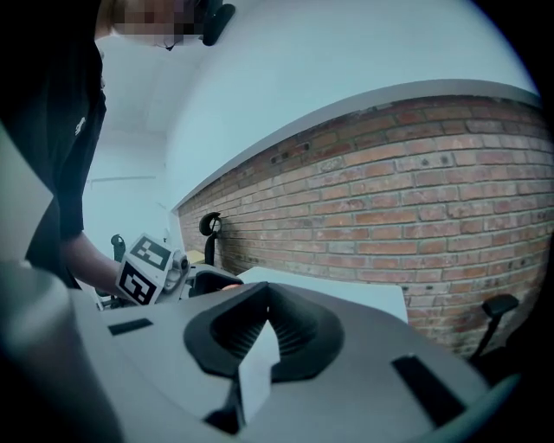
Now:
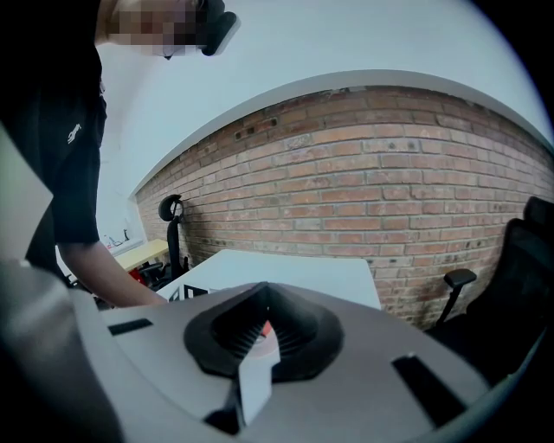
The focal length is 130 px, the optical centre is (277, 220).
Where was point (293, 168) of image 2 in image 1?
[326, 190]
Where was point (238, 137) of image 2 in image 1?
[273, 161]
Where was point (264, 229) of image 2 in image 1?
[296, 250]
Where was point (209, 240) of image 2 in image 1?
[242, 256]
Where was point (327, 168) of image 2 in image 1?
[361, 190]
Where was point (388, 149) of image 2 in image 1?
[421, 166]
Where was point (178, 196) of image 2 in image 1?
[217, 214]
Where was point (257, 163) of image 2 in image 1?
[291, 186]
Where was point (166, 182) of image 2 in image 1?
[207, 200]
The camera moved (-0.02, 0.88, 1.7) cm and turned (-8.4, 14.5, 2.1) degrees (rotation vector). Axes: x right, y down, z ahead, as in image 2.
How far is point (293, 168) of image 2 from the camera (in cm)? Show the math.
Same point in image 1: (326, 190)
Lens distortion: small
Corrected for the turn = (326, 190) rotated by (8.4, -14.5, -2.1) degrees = (291, 170)
Disparity in x = 291 - 293 = -2 px, too small to triangulate
Depth ~ 52.2 cm
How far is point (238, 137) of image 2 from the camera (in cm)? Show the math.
Same point in image 1: (273, 161)
Lens distortion: too large to triangulate
Depth ~ 57.1 cm
